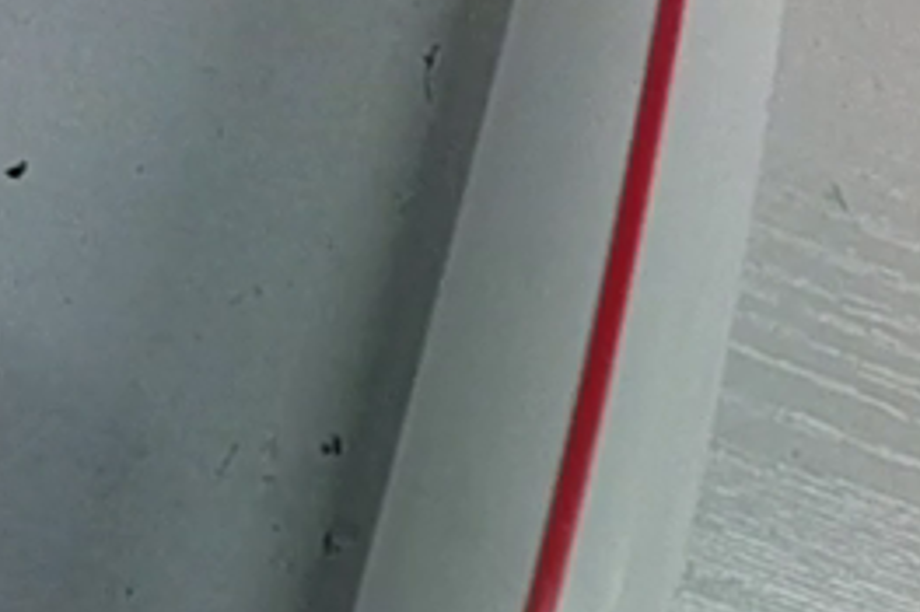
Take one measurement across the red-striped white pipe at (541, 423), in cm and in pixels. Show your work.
True span ≈ 2.6 cm
Edge pixels: (414, 390), (698, 465)
Span in pixels = √((698 - 414)² + (465 - 390)²) = 294 px
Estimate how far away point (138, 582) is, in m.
0.106
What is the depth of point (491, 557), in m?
0.099
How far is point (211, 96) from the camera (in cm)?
11.6
